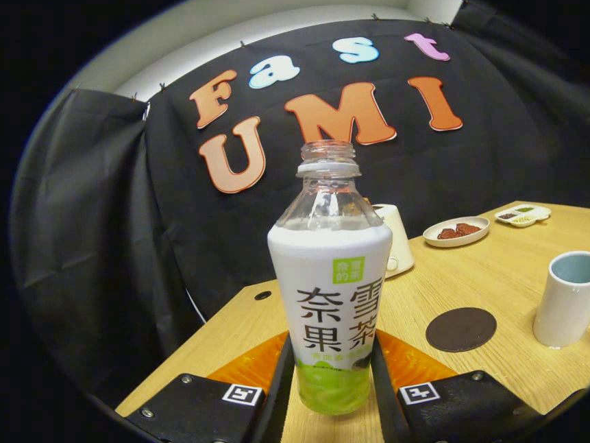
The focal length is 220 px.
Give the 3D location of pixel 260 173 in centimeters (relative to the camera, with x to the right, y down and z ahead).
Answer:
(-11.9, -18.3, 73.7)

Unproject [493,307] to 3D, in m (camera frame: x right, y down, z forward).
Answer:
(0.248, 0.124, 0.181)

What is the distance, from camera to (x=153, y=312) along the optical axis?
0.661m

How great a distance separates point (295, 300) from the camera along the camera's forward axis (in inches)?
3.66

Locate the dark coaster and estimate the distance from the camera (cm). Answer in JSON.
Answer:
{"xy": [462, 328], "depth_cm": 17.6}

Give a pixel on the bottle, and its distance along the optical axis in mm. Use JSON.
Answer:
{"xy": [332, 291], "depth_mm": 84}

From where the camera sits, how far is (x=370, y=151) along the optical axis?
2.096ft

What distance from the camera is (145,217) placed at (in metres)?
0.744

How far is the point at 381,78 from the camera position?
59.5 cm

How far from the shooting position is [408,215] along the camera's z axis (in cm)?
63.4

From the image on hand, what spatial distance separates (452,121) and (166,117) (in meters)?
1.198

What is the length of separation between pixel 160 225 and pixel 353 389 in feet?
2.977

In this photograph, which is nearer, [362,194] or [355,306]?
[355,306]

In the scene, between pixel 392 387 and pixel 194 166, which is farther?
pixel 194 166

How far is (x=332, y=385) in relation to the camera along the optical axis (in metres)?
0.096

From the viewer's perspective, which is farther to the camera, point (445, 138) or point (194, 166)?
point (194, 166)

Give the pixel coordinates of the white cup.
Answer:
(571, 299)

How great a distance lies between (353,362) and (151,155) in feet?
3.639

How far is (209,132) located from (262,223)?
18.88 inches

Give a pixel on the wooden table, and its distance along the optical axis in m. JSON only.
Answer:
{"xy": [505, 270], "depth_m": 0.241}

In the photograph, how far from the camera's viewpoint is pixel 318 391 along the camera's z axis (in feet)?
0.330
